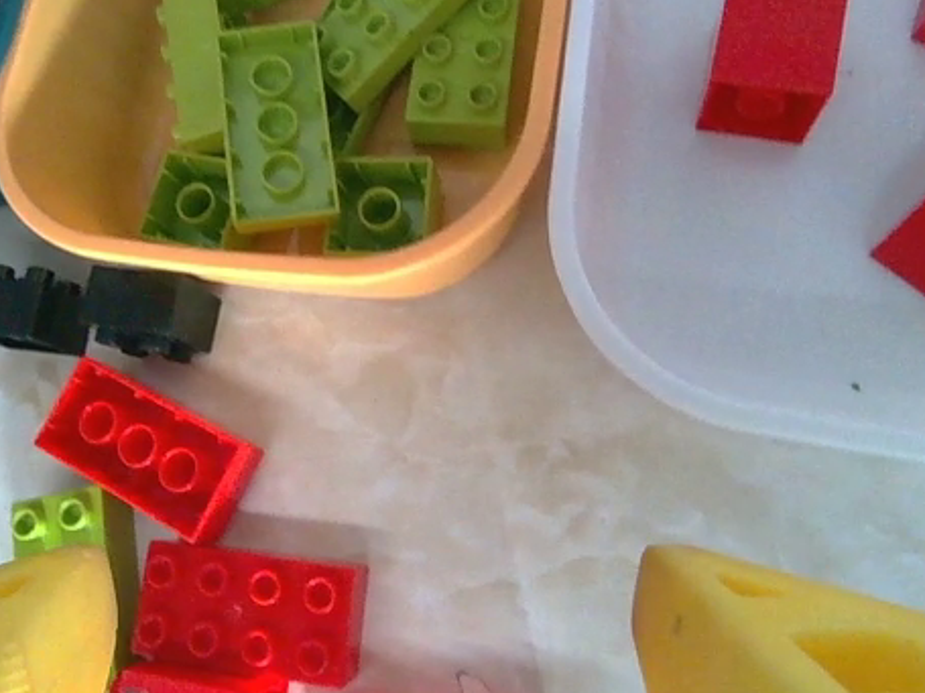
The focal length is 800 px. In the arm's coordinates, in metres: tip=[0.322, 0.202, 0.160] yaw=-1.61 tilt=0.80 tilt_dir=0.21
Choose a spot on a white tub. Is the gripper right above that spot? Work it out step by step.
White tub: pixel (614, 277)
Spot straight below the gripper: (499, 565)
Error right in the picture ≈ 0.040 m
Error up in the picture ≈ 0.083 m
Picture right, in the arm's axes = (cos(yaw), sin(yaw)) = (cos(-1.61), sin(-1.61)) = (-0.039, -0.999)
Picture up, in the arm's axes = (-sin(yaw), cos(yaw)) = (0.999, -0.039)
Move = error right × picture right + error up × picture up = 0.040 × (-0.039, -0.999) + 0.083 × (0.999, -0.039) = (0.081, -0.043) m
Goal = tip + move = (0.322, 0.202) + (0.081, -0.043) = (0.403, 0.159) m
Length of the move = √(0.081² + (-0.043)²) = 0.092 m
Lined up (within 0.02 m)? 0.092 ≥ 0.02, so no
